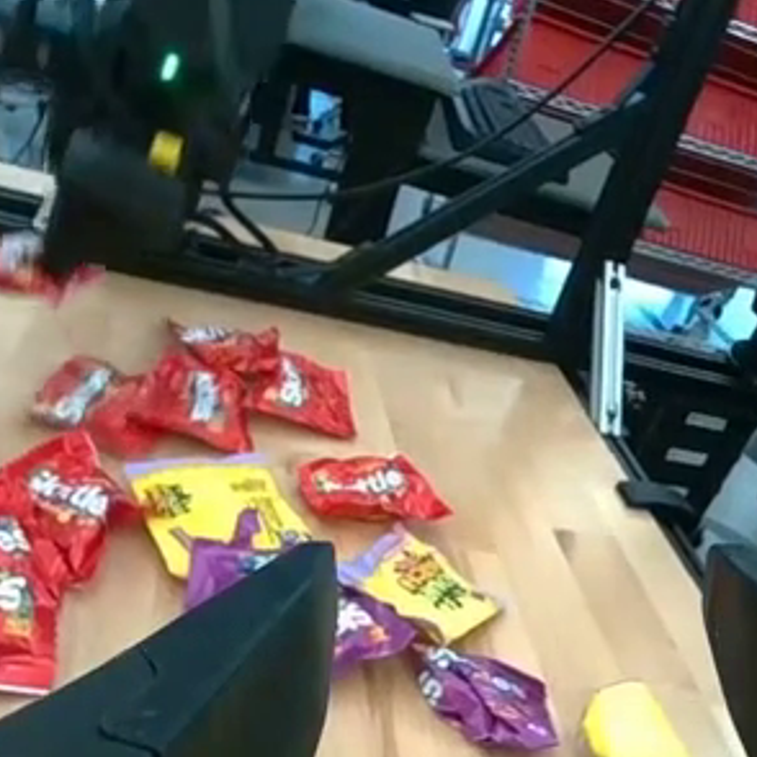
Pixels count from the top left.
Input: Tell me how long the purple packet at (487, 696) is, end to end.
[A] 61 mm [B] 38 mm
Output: [A]
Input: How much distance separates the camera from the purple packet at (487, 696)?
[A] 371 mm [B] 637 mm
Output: [A]
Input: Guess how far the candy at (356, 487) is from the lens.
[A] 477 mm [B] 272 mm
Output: [A]
